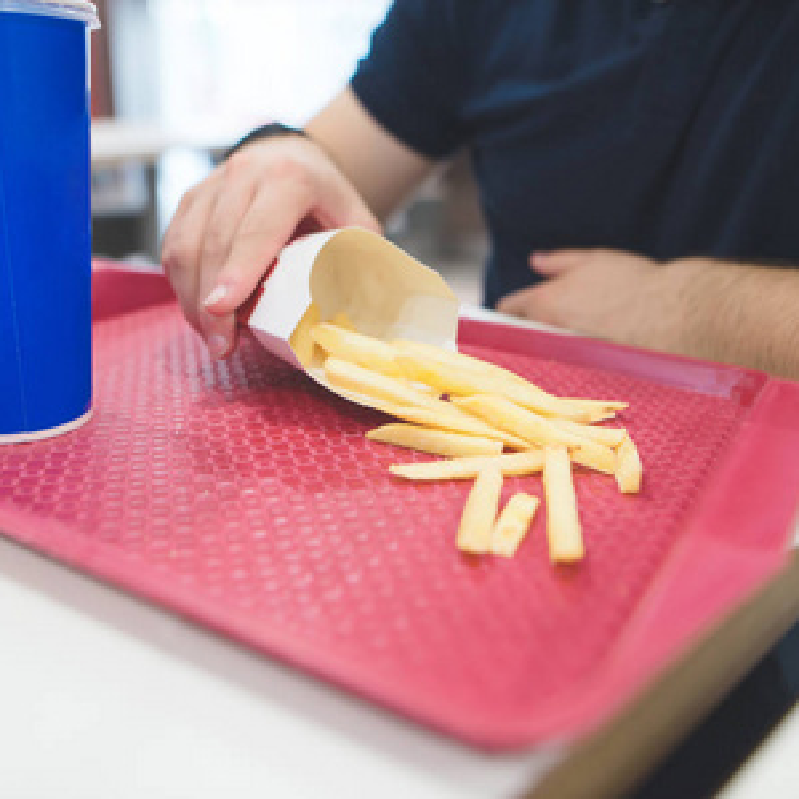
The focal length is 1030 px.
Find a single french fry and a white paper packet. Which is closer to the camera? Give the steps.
Single french fry: pixel (472, 376), depth ≈ 39.1 cm
White paper packet: pixel (352, 296), depth ≈ 45.5 cm
Comparison: 39.1 < 45.5
Answer: single french fry
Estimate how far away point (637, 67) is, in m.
0.610
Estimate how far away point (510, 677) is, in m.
0.254
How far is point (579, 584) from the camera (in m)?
0.290
